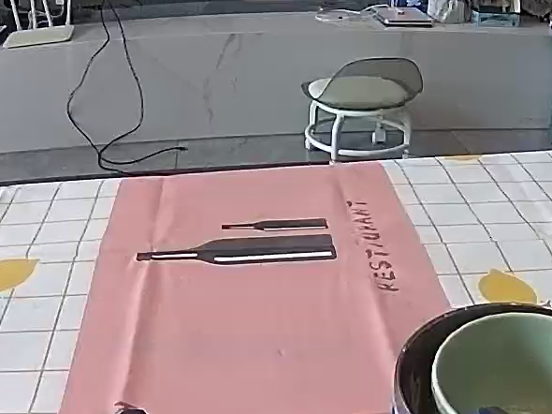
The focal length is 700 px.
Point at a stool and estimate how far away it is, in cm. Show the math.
Pixel: (378, 87)
Edge pixels: (310, 111), (406, 108)
Apparent size = √((406 − 310)² + (111 − 108)²) = 96 px
Real size ≈ 25.2 cm
Distance = focal length × real size ÷ apparent size = 700 × 25.2 ÷ 96 = 183.8 cm
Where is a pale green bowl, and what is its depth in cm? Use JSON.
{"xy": [539, 366], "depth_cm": 34.5}
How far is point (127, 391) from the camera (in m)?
0.463
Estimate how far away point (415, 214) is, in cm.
69.1
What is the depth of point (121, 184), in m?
0.748
